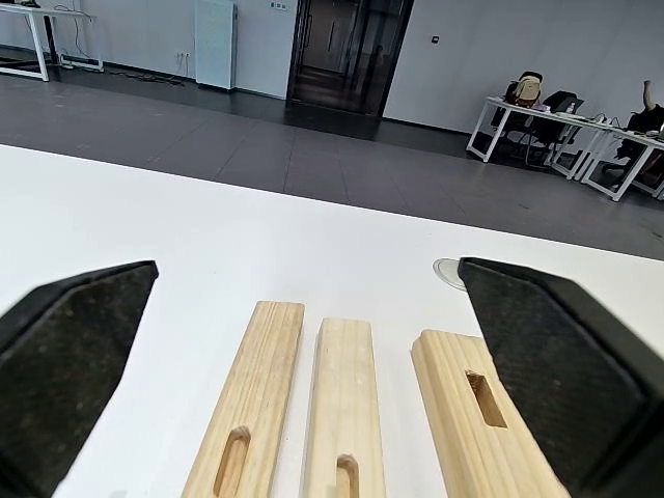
the point at (194, 452) to the legs near (340, 405) straight line: 8.1 centimeters
the point at (508, 449) to the point at (541, 367) straight line: 14.8 centimeters
depth at the point at (508, 449): 17.3 centimeters
the legs near (340, 405) camera range: 18.5 centimeters
straight-line distance the point at (136, 184) to the point at (128, 267): 40.3 centimeters
the point at (194, 452)/the point at (105, 370) farther from lens: the point at (194, 452)
the point at (128, 267) depth (from camera): 8.4 centimeters
deeper of the point at (531, 388) and the point at (136, 184): the point at (136, 184)
